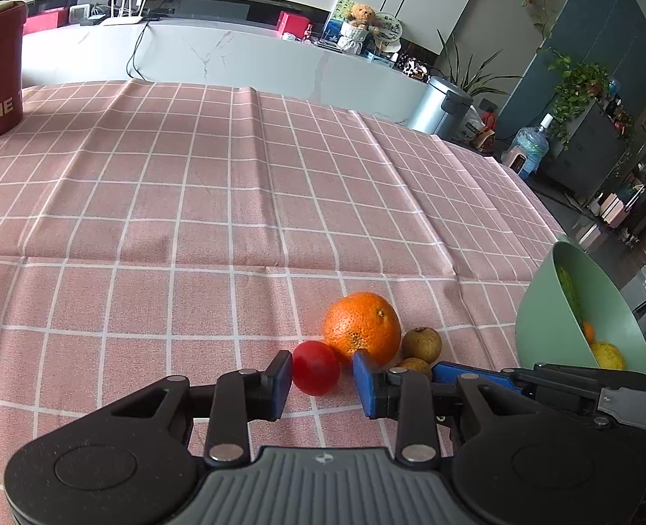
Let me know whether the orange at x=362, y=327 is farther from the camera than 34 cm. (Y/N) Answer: N
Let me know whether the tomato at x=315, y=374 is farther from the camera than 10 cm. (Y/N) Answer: Y
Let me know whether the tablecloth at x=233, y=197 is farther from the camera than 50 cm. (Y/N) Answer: N
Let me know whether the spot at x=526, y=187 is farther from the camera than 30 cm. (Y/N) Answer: Y
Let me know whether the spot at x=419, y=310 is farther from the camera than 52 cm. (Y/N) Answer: N
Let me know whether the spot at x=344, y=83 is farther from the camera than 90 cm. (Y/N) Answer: Y
